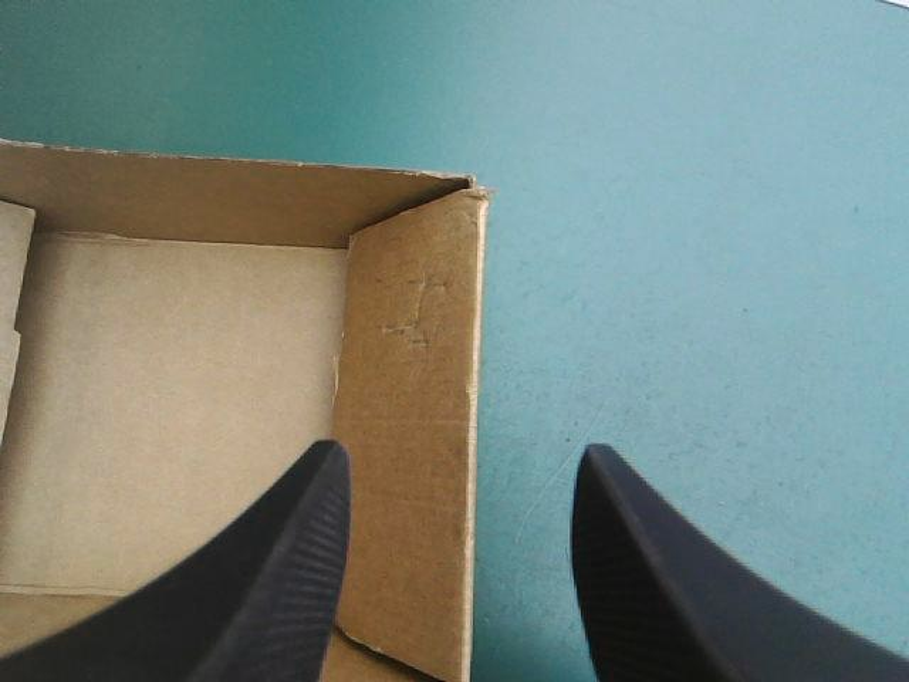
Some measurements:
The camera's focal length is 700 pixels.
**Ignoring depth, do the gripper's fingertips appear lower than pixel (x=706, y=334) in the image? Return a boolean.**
true

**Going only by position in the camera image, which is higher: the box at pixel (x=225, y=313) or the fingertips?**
the box at pixel (x=225, y=313)

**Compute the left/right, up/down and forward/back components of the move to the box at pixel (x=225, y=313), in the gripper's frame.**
left by 0.119 meters, down by 0.057 meters, forward by 0.232 meters

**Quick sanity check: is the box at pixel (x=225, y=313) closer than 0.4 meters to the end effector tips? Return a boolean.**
true

